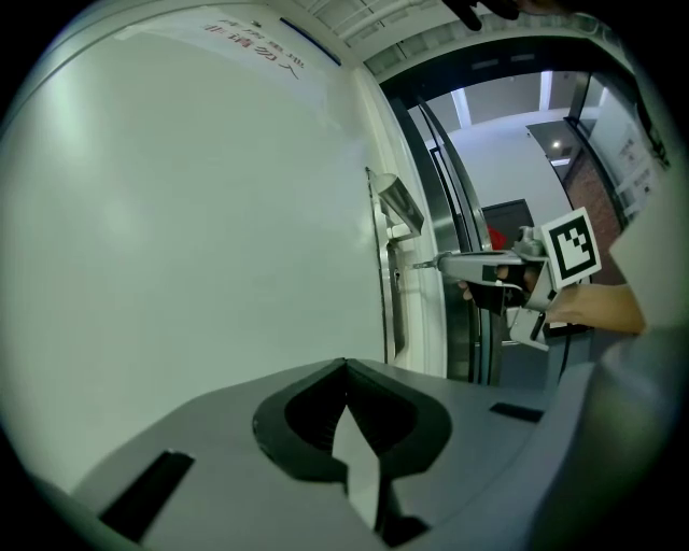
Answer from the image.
How far from the camera would you say point (470, 228) is (cm)? Answer: 51.0
How far from the camera would you say point (202, 291) is (cm)? Answer: 7.3
How far from the camera would you say point (364, 321) is (cm)? Answer: 18.2
How far from the camera would you say point (318, 345) is (cm)? Answer: 12.8
